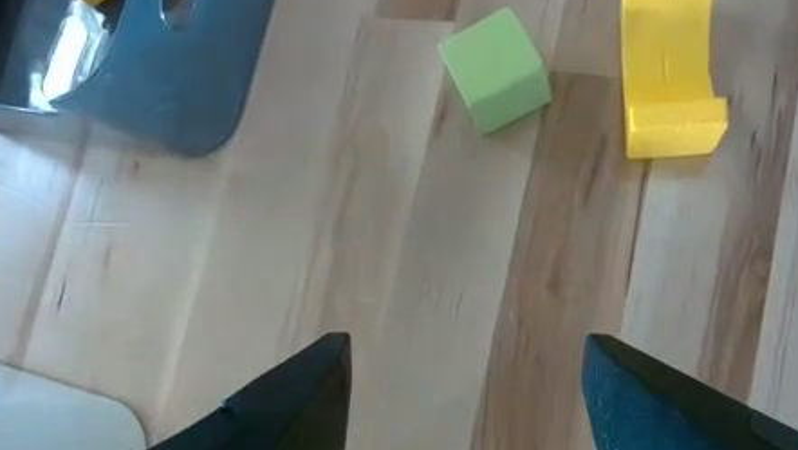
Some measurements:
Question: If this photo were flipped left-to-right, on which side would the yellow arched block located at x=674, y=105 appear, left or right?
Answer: Left.

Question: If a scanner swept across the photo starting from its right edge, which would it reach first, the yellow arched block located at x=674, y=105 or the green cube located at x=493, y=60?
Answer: The yellow arched block.

